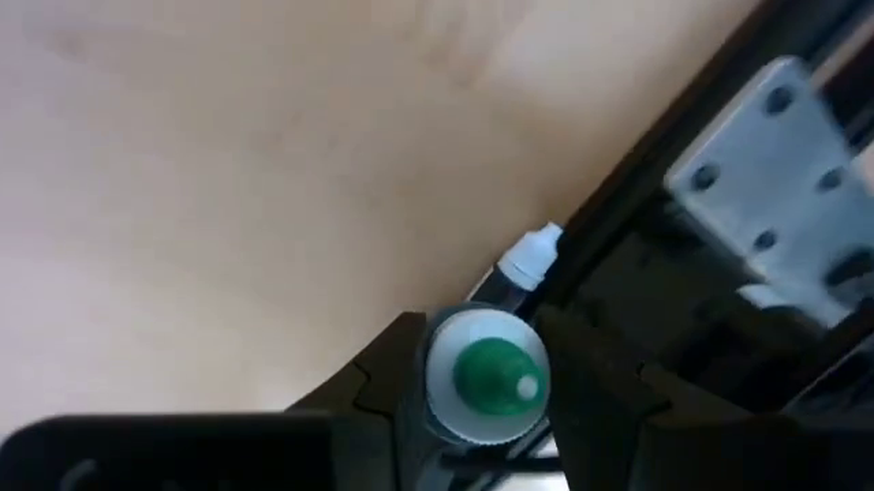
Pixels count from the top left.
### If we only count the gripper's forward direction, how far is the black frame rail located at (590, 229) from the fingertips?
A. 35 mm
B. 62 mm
B. 62 mm

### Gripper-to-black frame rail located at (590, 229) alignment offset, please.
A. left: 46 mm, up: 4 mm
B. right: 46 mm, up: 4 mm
B. right: 46 mm, up: 4 mm

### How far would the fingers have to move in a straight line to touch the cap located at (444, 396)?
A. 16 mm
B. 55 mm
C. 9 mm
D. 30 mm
D. 30 mm

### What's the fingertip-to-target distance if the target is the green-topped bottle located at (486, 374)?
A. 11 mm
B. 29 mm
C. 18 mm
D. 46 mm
B. 29 mm

